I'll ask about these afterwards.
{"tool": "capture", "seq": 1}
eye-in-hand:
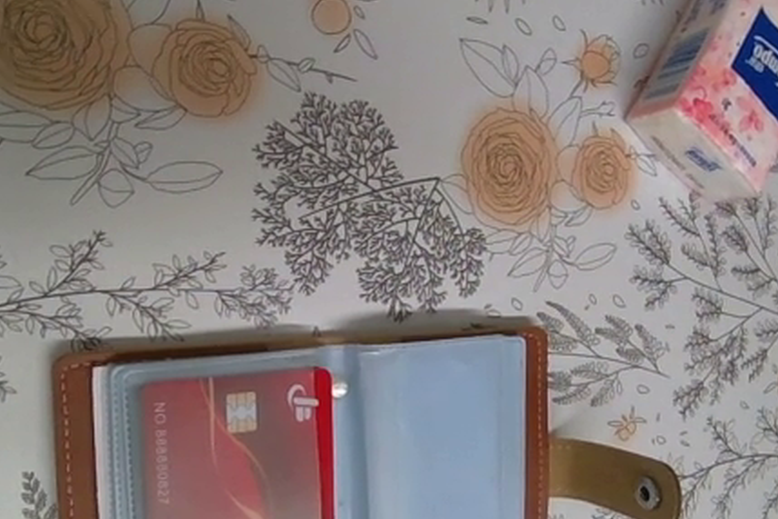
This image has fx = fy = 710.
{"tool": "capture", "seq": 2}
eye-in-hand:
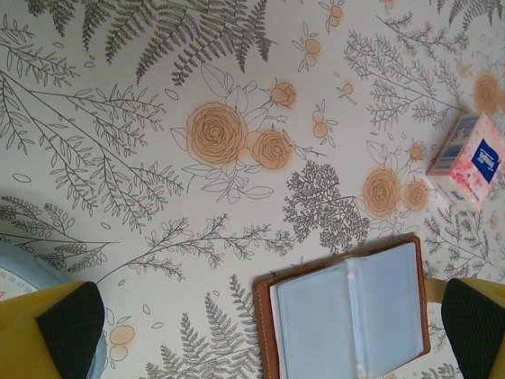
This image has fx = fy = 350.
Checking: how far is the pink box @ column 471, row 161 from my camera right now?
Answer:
It's roughly 0.296 m from the lens.
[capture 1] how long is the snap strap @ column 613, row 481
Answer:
0.048 m, roughly.
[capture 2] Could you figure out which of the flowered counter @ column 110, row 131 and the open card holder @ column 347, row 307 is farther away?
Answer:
My answer is the open card holder.
